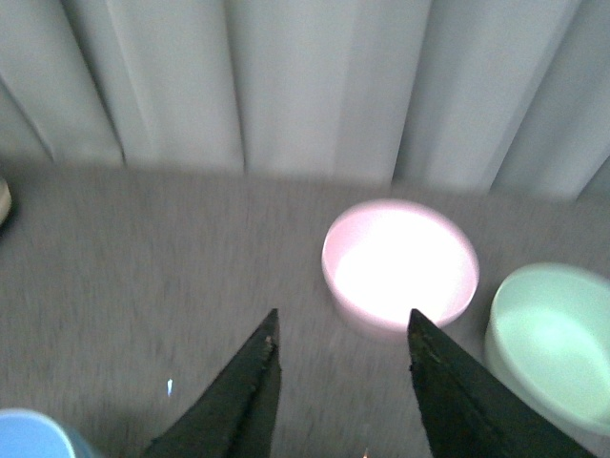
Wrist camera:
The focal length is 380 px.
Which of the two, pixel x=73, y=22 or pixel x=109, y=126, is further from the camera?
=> pixel x=109, y=126
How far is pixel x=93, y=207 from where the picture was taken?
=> About 0.389 m.
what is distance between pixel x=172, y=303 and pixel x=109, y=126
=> My estimate is 0.228 m.
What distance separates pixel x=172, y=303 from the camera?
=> The depth is 0.318 m.
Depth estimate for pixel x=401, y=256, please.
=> I'd estimate 0.345 m.
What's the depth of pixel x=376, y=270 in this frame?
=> Somewhere near 0.340 m.
